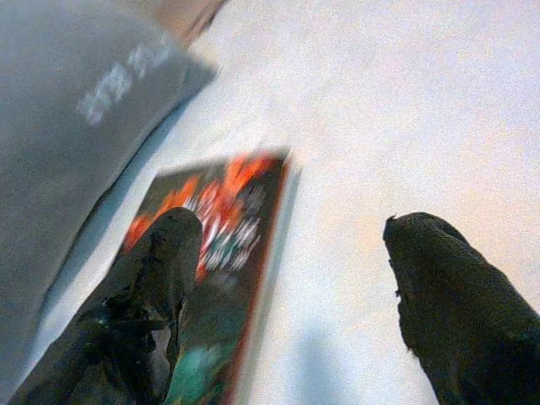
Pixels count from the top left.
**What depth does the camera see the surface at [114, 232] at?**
Around 13.0 inches

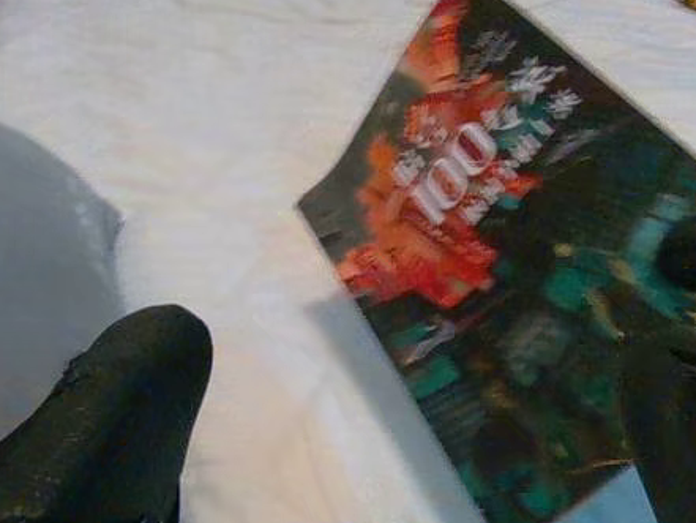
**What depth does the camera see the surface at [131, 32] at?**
Around 30.6 inches

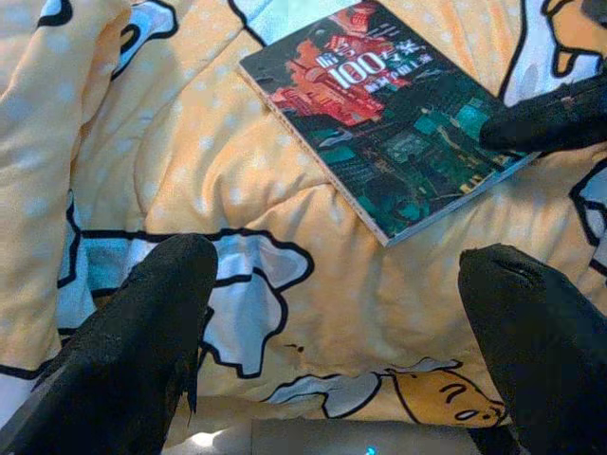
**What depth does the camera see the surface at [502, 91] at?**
Around 12.0 inches

